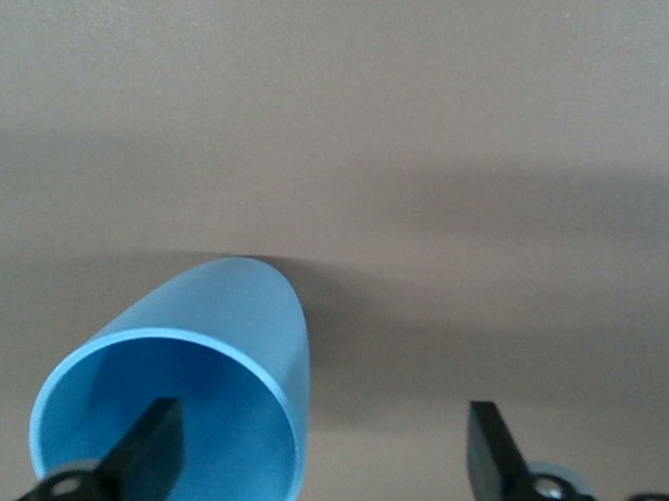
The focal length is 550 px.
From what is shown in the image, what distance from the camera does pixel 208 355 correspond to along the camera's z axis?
0.868 feet

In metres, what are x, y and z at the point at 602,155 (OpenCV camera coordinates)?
(0.117, -0.042, 0.228)

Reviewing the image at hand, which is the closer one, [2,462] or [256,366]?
[256,366]

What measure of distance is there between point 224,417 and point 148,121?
0.132 m

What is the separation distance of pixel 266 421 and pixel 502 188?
0.461ft

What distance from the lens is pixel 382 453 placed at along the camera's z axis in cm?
28.2

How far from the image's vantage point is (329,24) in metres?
0.221

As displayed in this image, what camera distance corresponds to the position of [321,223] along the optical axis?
24.7 centimetres

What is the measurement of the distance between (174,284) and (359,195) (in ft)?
0.285

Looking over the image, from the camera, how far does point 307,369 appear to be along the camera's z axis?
19.7cm

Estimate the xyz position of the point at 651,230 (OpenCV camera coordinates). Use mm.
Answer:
(143, -9, 236)

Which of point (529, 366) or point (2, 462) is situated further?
point (2, 462)

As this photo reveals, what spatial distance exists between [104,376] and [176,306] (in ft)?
0.156

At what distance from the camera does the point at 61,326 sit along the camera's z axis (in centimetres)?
27.3

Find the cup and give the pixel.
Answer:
(187, 423)

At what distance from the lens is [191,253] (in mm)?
256

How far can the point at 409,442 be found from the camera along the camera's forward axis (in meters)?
0.279

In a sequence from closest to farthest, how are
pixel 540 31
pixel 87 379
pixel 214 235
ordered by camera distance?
pixel 87 379, pixel 540 31, pixel 214 235
